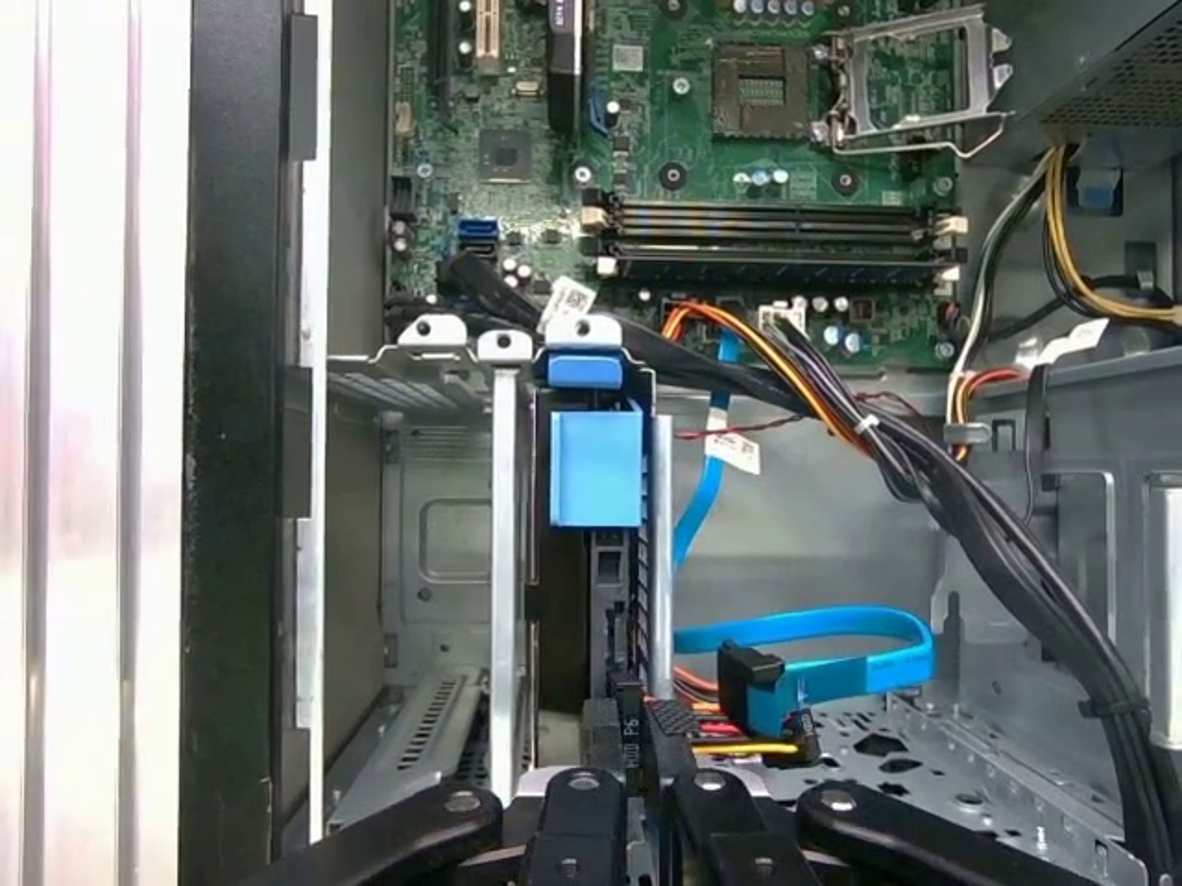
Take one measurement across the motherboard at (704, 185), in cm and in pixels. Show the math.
True size ≈ 24.1 cm
Endpoints: (390, 185), (955, 185)
Size in the image = 955 - 390 = 565 px
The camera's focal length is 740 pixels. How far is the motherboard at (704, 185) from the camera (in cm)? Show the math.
Depth = focal length * true size / size in the image = 740 * 24.1 / 565 = 31.6 cm
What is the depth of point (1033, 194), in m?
0.307
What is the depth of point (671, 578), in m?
0.179
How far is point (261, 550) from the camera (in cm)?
14.7
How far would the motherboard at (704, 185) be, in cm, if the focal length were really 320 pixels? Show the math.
Depth = focal length * true size / size in the image = 320 * 24.1 / 565 = 13.6 cm
